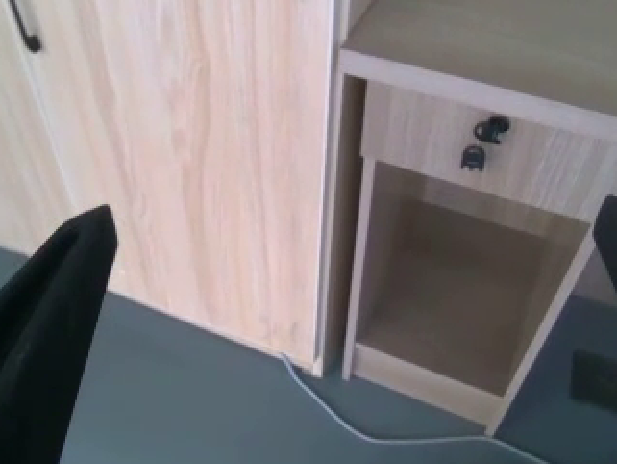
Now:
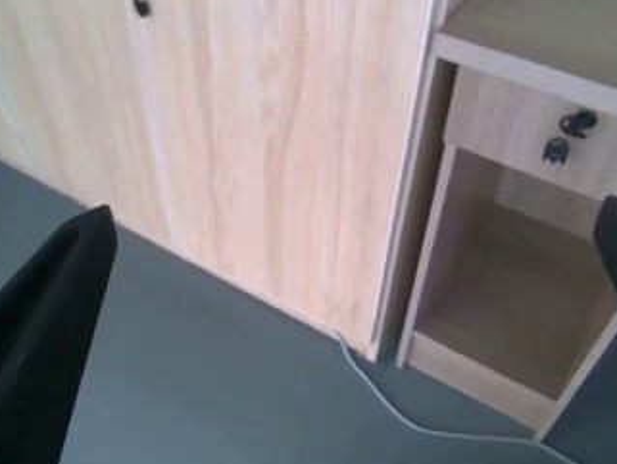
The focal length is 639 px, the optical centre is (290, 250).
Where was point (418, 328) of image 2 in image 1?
[359, 339]
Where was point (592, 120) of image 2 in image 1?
[505, 125]
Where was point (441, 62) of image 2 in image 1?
[348, 78]
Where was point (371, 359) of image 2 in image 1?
[317, 374]
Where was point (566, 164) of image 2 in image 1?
[484, 170]
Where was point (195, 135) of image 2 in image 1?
[107, 169]
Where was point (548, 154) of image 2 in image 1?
[466, 162]
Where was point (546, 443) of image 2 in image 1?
[498, 437]
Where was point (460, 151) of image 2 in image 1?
[379, 164]
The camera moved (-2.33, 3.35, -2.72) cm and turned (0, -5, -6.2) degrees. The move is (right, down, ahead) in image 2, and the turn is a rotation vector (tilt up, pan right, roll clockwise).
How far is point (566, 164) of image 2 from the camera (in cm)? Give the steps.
Match in image 1: (484, 170)
Lens distortion: small
With the camera's turn undone = (484, 170) rotated by (0, 5, 6.2) degrees = (554, 193)
Parallax in y = 193 - 164 = 29 px
Pixels from centre = 193 - 250 = -57 px
Depth = (focal length * move down - pixels from centre * move ahead) / parallax = (639 * 3.35 - (-57) * (-2.72)) / 29 = (2140.65 - 155.04) / 29 = 1985.61 / 29 = 68.5 cm
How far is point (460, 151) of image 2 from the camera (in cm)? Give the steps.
Match in image 1: (379, 164)
Lens distortion: small
With the camera's turn undone = (379, 164) rotated by (0, 5, 6.2) degrees = (446, 176)
Parallax in y = 176 - 151 = 25 px
Pixels from centre = 176 - 250 = -74 px
Depth = (focal length * move down - pixels from centre * move ahead) / parallax = (639 * 3.35 - (-74) * (-2.72)) / 25 = (2140.65 - 201.28) / 25 = 1939.37 / 25 = 77.6 cm
